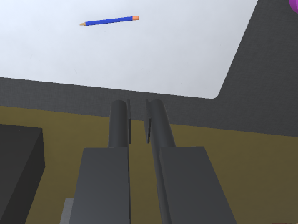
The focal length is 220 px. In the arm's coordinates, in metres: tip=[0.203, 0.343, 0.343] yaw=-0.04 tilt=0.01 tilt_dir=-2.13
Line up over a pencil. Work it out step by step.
Pencil: at (110, 21)
Spot straight below the gripper: (128, 12)
Gap right in the picture ≈ -0.034 m
Gap up in the picture ≈ -0.014 m
Picture right, in the arm's axes = (cos(yaw), sin(yaw)) = (cos(-0.04), sin(-0.04)) = (0.999, -0.040)
Picture up, in the arm's axes = (-sin(yaw), cos(yaw)) = (0.040, 0.999)
Move = gap right × picture right + gap up × picture up = -0.034 × (0.999, -0.040) + (-0.014) × (0.040, 0.999) = (-0.035, -0.013) m
New position = tip + move = (0.203, 0.343) + (-0.035, -0.013) = (0.168, 0.330) m
Length of the move = √((-0.035)² + (-0.013)²) = 0.037 m
Already lined up (within 0.02 m)? 0.037 ≥ 0.02, so no
